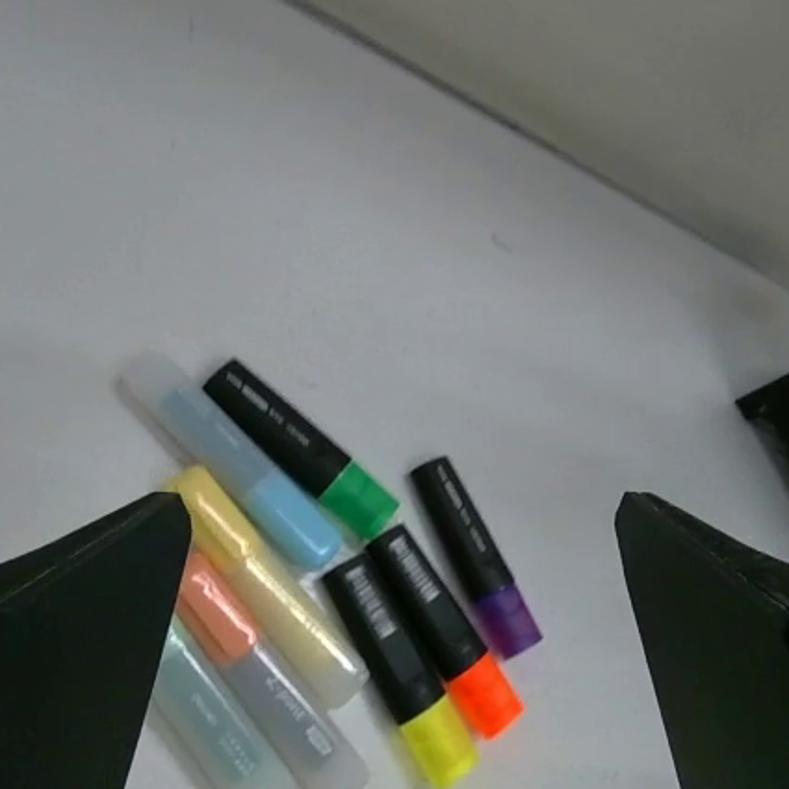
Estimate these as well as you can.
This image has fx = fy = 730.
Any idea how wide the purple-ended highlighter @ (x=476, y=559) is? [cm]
approximately 2.4 centimetres

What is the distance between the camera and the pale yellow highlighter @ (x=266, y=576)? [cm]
approximately 30.0 centimetres

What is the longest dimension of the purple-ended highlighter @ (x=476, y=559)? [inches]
approximately 4.1 inches

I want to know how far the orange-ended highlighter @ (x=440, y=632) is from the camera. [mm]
approximately 329 millimetres

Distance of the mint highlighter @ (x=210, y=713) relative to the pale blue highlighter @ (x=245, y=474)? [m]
approximately 0.096 metres

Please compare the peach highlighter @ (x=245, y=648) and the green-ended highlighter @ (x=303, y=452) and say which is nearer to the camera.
the peach highlighter

